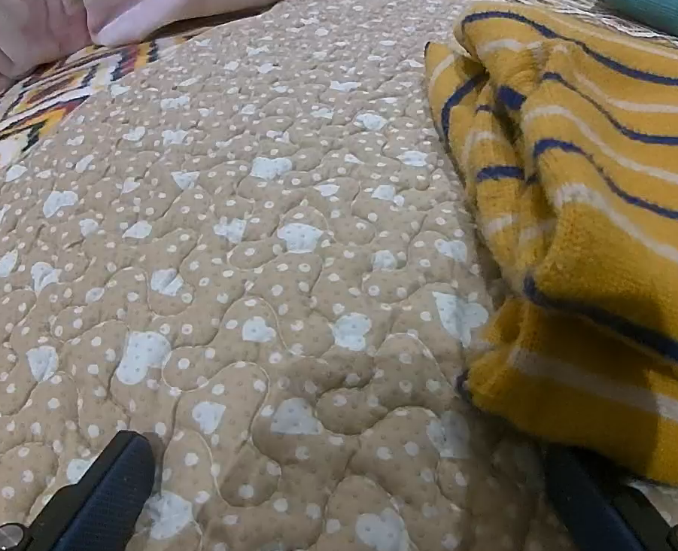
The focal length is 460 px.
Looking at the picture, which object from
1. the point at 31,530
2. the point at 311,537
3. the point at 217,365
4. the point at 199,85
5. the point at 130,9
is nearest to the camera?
the point at 31,530

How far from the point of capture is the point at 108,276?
142mm

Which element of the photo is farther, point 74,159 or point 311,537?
point 74,159

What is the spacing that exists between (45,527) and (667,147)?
18.3 cm

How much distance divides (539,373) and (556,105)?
0.066 m

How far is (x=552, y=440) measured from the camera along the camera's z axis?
0.091 meters

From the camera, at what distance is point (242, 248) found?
151mm

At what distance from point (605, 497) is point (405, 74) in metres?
0.251

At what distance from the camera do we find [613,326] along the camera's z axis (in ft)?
0.245

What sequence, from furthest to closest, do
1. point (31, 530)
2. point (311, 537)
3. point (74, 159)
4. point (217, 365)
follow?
point (74, 159)
point (217, 365)
point (311, 537)
point (31, 530)

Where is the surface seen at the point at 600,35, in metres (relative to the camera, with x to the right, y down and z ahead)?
(0.103, -0.098, 0.145)

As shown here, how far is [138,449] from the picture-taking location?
0.301ft

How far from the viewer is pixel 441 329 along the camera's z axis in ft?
0.421

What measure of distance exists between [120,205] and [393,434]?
0.136m

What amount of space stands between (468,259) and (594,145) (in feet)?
0.200

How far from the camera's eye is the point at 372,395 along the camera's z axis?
0.113 metres

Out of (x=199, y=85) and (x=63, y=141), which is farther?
(x=199, y=85)

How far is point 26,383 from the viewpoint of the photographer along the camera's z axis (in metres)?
0.110

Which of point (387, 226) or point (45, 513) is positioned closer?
point (45, 513)

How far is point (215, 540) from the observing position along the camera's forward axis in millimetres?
86

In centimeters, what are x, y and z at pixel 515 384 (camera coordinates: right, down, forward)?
(3.7, 2.3, 9.0)

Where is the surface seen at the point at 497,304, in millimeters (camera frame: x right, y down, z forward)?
(48, 9, 135)

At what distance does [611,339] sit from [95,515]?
0.365 feet
